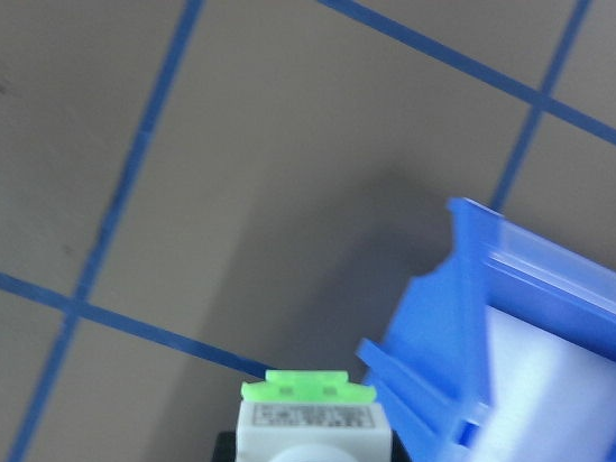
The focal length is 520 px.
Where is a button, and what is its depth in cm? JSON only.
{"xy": [311, 449], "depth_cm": 13.3}
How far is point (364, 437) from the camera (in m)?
0.13
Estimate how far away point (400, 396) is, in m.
0.28
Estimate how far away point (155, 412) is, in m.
0.34
